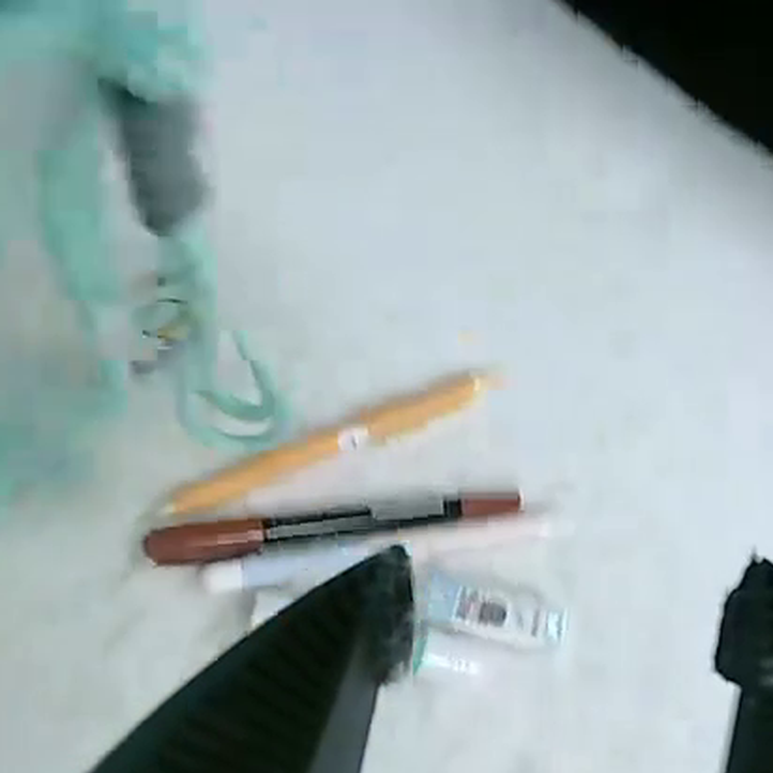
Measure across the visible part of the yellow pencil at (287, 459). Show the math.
Physical size ~ 14.3 cm
Edge pixels: (168, 505), (493, 380)
Size in pixels = sqrt((493 - 168)**2 + (505 - 380)**2) = 348 px
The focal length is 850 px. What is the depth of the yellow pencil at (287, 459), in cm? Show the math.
Distance = focal length * physical size / size in pixels = 850 * 14.3 / 348 = 34.9 cm
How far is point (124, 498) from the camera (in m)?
0.32
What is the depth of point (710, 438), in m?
0.39
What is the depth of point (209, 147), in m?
0.38
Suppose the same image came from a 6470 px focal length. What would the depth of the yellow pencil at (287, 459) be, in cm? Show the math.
Distance = focal length * physical size / size in pixels = 6470 * 14.3 / 348 = 265.9 cm
